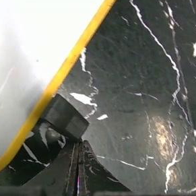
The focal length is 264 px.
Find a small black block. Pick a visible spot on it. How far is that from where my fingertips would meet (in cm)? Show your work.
Where the fingertips would meet: at (77, 147), depth: about 14.9 cm
Small black block: at (67, 119), depth: about 13.9 cm
Ahead = object depth - fingertip depth = 13.9 - 14.9 = -1.0 cm
Right of the fingertips: about -0.5 cm
Down from the fingertips: about -1.6 cm
Straight-line distance = sqrt(ahead^2 + right^2 + down^2) = sqrt((-1.0)^2 + (-0.5)^2 + (-1.6)^2) = 2.0 cm
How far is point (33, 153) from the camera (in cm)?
14.6
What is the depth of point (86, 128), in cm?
14.8
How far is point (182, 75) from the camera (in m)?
0.17
